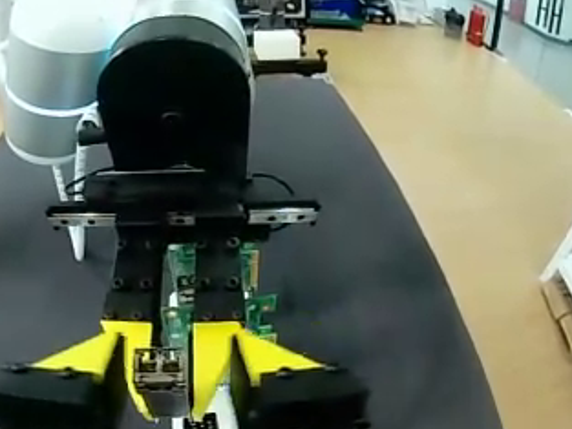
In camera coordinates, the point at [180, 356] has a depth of ten centimetres.
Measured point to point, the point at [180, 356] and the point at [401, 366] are twenty-nine centimetres apart.
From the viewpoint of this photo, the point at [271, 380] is eight centimetres away.
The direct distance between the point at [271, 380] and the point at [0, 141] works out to seventy-four centimetres.
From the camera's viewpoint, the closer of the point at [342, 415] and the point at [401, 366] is the point at [342, 415].
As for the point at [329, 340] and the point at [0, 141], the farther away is the point at [0, 141].
